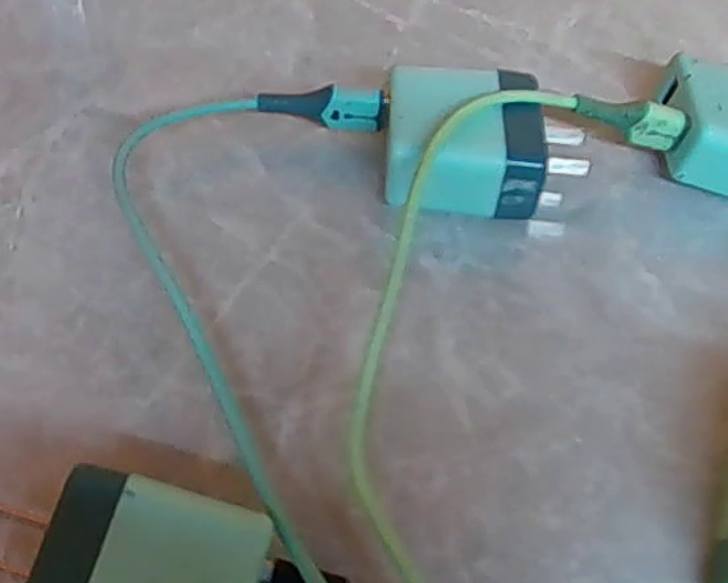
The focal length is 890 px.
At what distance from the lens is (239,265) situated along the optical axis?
0.244 metres

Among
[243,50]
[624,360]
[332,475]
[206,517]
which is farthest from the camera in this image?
[243,50]

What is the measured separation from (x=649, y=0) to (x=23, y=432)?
28.5cm

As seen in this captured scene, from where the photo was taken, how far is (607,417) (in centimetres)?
22.8

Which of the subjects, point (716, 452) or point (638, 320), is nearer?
point (716, 452)

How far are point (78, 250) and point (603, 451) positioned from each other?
0.153 meters

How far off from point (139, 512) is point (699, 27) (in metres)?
0.284

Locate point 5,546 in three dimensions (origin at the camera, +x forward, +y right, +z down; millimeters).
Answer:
(192, -83, 61)

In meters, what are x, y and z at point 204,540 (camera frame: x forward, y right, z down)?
(0.174, -0.031, 0.051)

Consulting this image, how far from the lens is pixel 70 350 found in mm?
223

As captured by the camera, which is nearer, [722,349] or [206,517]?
[206,517]

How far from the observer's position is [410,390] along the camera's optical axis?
22.7 cm

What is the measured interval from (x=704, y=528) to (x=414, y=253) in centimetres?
11.2

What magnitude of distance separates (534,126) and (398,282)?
59mm

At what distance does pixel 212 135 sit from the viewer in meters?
0.269

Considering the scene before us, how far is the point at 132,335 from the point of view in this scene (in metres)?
0.228

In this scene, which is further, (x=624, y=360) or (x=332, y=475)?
(x=624, y=360)

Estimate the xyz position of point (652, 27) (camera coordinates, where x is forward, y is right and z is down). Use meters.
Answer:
(0.325, 0.118, -0.101)

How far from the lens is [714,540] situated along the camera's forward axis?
0.690 feet

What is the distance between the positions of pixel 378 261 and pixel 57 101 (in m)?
0.119

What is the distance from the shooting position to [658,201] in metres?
0.272

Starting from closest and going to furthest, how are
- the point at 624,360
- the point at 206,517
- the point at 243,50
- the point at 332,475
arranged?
1. the point at 206,517
2. the point at 332,475
3. the point at 624,360
4. the point at 243,50

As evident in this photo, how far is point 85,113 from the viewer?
0.271m
